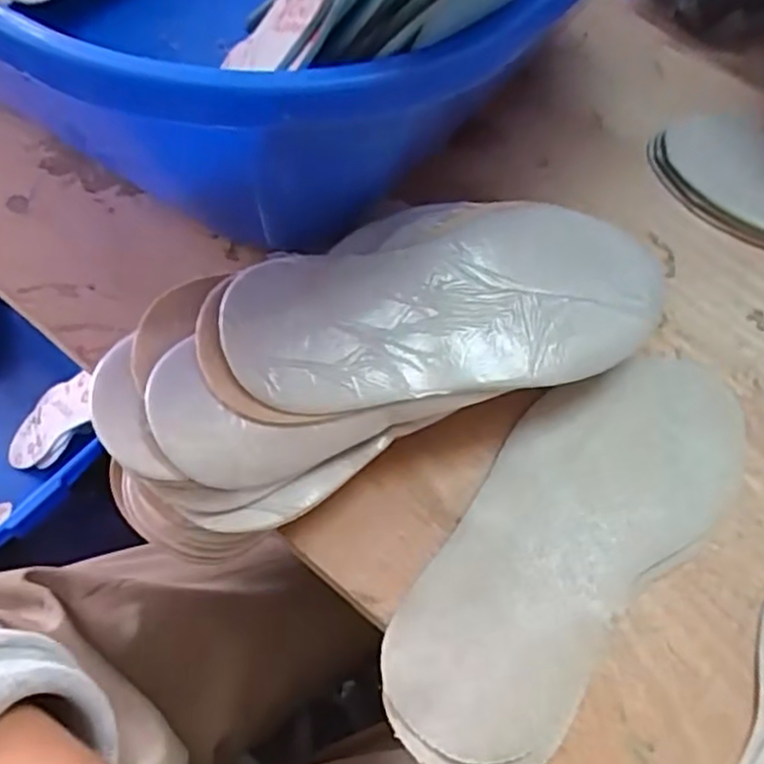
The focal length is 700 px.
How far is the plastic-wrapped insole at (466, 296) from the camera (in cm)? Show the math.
Edge pixels: (221, 332), (662, 273)
Actual size ≈ 21.4 cm
Size in the image = √((662 − 221)² + (332 − 273)²) = 445 px
Depth = focal length × actual size ÷ size in the image = 700 × 21.4 ÷ 445 = 33.7 cm
